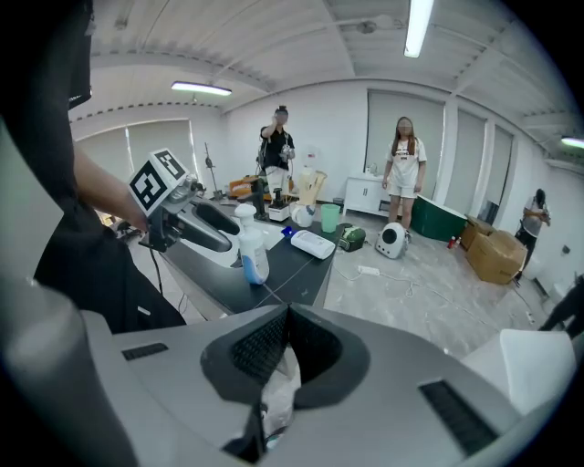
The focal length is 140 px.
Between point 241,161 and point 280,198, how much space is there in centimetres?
390.0

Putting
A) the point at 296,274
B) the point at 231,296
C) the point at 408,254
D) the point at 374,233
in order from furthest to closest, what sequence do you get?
the point at 374,233, the point at 408,254, the point at 296,274, the point at 231,296

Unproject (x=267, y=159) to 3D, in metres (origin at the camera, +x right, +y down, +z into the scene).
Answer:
(-0.302, -0.985, 1.625)

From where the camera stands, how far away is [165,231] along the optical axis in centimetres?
17.7

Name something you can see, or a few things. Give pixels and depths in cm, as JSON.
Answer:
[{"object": "bottle", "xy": [252, 245], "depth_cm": 24.5}]

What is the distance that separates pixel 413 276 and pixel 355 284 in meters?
0.738

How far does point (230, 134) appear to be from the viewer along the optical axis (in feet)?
11.025

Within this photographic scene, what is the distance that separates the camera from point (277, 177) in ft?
5.664

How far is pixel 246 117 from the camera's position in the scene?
115.56 inches

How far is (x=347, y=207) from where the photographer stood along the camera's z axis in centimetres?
253.3

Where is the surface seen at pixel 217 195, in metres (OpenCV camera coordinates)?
(-2.158, -1.175, 3.674)

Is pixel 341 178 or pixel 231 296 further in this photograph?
pixel 341 178

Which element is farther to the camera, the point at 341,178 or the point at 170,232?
the point at 341,178

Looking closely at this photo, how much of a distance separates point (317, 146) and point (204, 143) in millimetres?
3053

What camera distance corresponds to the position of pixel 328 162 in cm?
268.0

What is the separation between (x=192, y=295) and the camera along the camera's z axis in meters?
0.511

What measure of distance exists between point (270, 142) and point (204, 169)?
118.53 inches

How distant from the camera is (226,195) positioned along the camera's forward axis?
384.2 centimetres
